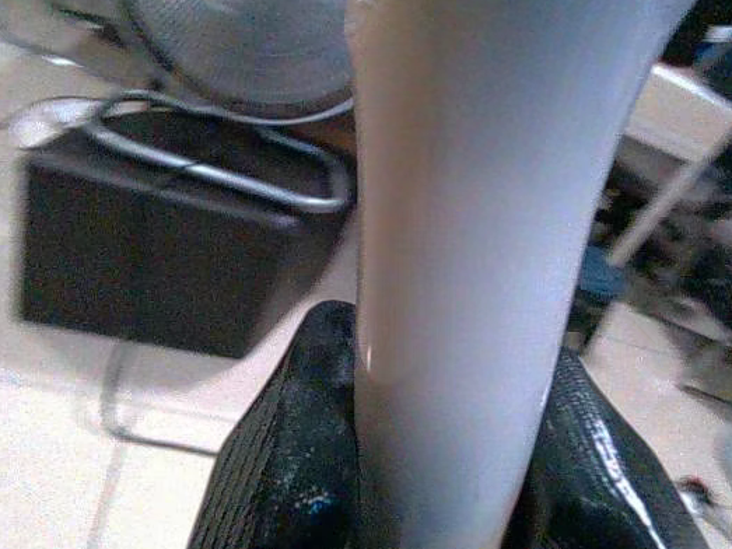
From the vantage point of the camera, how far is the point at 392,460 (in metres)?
0.061

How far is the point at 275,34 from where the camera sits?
27.14 inches

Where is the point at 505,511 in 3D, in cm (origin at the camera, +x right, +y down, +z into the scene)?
(1.6, 2.6, 6.3)

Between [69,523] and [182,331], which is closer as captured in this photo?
[69,523]

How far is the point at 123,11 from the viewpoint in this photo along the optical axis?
67.0 cm

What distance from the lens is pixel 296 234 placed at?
796 millimetres

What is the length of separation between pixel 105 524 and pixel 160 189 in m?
0.405

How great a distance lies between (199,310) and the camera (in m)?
0.835

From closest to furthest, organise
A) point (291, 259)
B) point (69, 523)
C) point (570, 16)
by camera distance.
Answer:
point (570, 16) < point (69, 523) < point (291, 259)

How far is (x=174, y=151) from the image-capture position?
2.489 feet

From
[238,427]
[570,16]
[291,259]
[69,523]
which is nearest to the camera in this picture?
[570,16]

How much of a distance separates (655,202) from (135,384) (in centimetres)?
107.8

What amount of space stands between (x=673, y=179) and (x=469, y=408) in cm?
131.2

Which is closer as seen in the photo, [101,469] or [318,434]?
[318,434]

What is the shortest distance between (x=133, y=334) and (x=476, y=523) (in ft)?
2.819

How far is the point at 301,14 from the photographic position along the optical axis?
2.238 feet

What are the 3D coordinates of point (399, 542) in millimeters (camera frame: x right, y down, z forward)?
(4, 31, 65)

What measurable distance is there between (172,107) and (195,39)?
0.187 m

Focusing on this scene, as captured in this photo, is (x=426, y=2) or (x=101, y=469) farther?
(x=101, y=469)

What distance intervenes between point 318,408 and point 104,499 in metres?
0.736

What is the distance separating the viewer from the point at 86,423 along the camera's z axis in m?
0.739

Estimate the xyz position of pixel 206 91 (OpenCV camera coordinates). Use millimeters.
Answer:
(-202, -230, 722)

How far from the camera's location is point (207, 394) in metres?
0.842
